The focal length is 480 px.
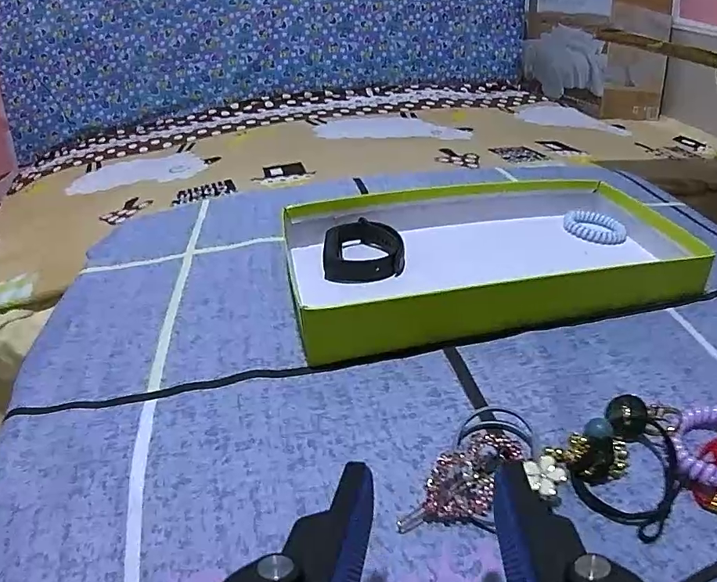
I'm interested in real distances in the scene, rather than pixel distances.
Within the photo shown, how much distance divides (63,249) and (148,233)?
0.878 feet

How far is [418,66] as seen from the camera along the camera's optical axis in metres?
1.432

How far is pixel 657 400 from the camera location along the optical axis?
0.199 metres

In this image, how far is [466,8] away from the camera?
4.446 ft

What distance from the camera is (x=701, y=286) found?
27.3 centimetres

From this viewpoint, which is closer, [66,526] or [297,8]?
[66,526]

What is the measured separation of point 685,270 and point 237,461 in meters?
0.287

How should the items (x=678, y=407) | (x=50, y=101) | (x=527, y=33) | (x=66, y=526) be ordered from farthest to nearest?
(x=527, y=33) > (x=50, y=101) > (x=678, y=407) > (x=66, y=526)

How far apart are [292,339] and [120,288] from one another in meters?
0.163

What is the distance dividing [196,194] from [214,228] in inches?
13.45

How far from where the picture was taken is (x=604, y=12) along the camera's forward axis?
1.056 metres

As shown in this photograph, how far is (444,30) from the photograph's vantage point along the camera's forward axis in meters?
1.384

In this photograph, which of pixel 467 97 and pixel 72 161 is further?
pixel 467 97

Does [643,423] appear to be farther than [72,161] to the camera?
No

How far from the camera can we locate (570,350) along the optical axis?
236mm

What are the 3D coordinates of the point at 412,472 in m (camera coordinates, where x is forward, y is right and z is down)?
(0.180, 0.020, 0.072)

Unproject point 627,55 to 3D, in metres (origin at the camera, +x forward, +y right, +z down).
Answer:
(1.129, 0.744, -0.724)

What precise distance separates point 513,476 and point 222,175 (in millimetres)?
786

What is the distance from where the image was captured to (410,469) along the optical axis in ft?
0.594

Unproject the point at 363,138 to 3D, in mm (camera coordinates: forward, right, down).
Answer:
(974, 4, -320)

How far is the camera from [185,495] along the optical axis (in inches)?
6.90

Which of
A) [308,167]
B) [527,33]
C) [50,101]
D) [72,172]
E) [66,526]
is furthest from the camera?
[527,33]

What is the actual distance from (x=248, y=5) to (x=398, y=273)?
126.7 centimetres
